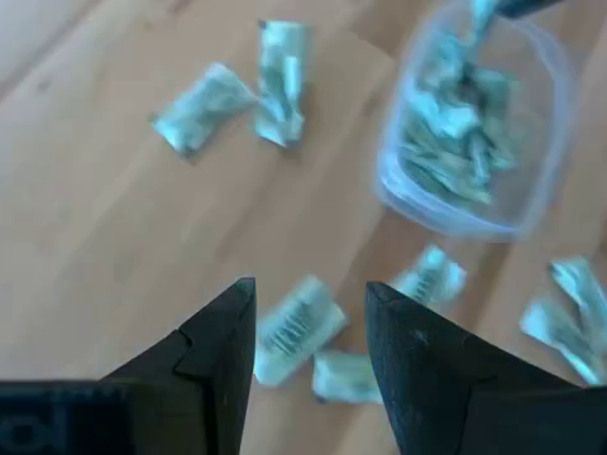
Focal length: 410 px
**Of pixel (60, 205) and pixel (165, 52), which sits deeper in the scene?**
pixel (165, 52)

**What's the depth to pixel (567, 60)? [centimetres]**
33.1cm

**Which is more close to camera, pixel (17, 317) or pixel (426, 382)?**
pixel (426, 382)

**Along the viewing direction, how far away is pixel (414, 363)? [centimetres]**
7.8cm

